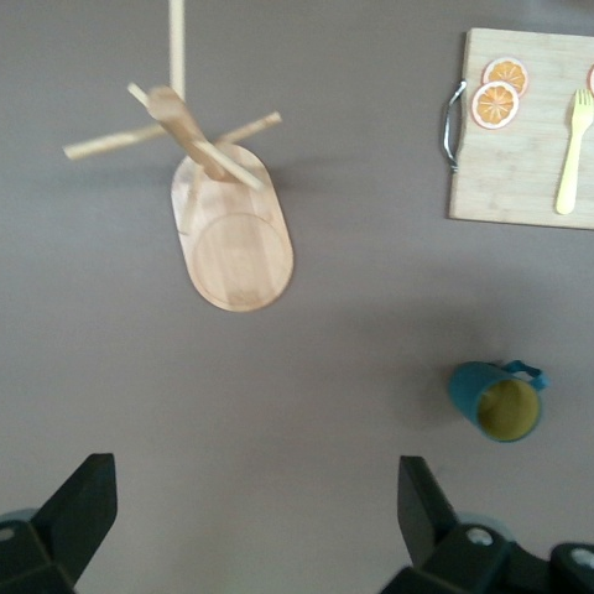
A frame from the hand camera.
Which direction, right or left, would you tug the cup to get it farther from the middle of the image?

right

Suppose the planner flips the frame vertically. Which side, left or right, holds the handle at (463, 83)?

right

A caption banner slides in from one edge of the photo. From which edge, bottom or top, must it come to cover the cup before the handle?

bottom

